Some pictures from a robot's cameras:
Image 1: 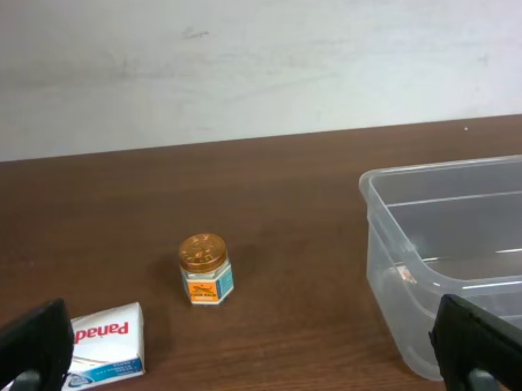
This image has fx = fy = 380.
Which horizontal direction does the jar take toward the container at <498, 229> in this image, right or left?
right
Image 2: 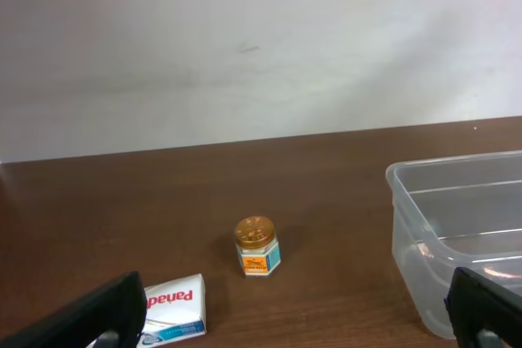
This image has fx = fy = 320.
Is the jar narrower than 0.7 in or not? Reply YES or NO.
NO
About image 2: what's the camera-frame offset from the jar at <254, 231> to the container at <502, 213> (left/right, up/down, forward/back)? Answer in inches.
right: 10.0 in / up: 0.5 in / forward: 1.1 in
